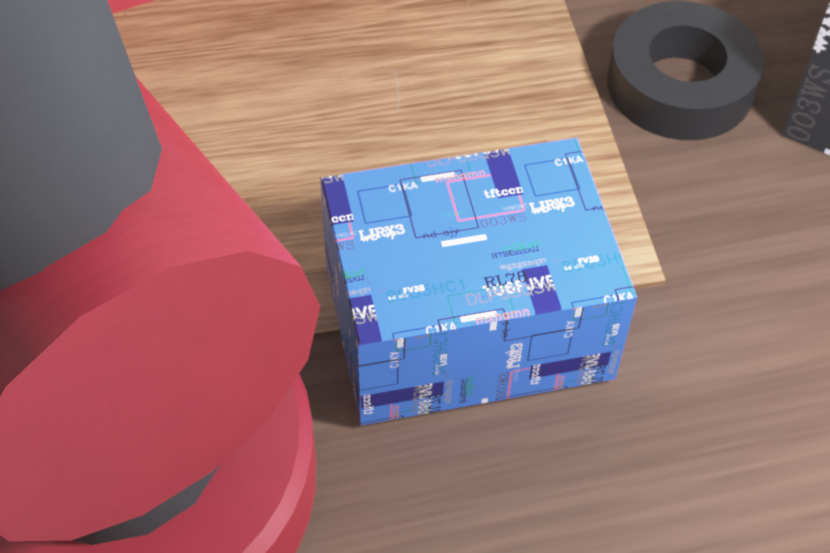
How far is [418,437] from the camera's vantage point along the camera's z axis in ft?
1.544

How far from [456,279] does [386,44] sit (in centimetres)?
17.0

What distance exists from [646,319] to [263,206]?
15.3 cm

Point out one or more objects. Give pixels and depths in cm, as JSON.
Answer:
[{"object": "box", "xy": [474, 279], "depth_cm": 44.2}]

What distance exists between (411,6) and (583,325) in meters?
0.205

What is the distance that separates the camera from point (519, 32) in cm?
58.3

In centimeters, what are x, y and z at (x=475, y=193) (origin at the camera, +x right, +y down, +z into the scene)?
(2.1, -2.8, 46.3)

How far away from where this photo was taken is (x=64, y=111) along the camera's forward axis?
26.7 cm

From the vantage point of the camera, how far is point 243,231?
31.8 centimetres

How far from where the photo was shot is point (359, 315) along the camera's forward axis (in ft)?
1.420

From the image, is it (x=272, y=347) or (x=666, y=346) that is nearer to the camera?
(x=272, y=347)

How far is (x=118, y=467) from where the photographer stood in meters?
0.338

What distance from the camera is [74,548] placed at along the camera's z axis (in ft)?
1.328

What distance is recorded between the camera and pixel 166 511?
405 millimetres

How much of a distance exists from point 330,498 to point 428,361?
58 millimetres

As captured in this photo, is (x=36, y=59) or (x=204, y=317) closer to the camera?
(x=36, y=59)

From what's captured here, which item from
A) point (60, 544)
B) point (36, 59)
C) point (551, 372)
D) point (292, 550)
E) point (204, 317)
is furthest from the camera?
point (551, 372)

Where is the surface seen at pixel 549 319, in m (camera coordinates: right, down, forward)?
(0.044, 0.014, 0.439)
